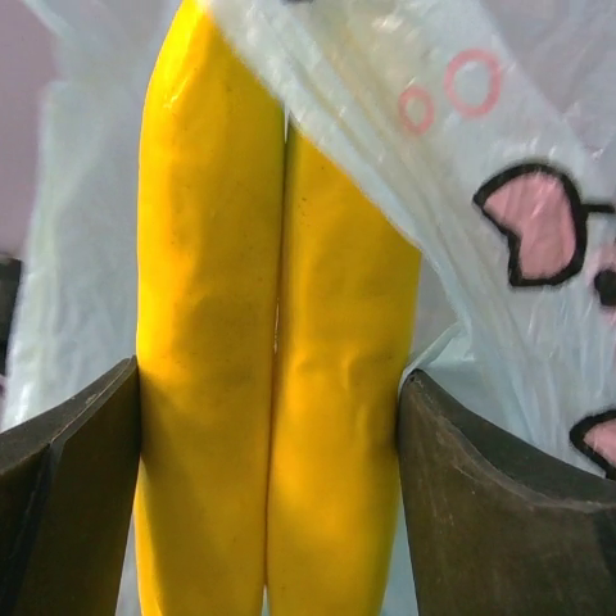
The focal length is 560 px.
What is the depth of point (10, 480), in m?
0.073
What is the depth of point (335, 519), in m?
0.128
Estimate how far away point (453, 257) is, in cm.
12.1
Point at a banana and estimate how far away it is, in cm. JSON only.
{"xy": [211, 179], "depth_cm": 11.8}
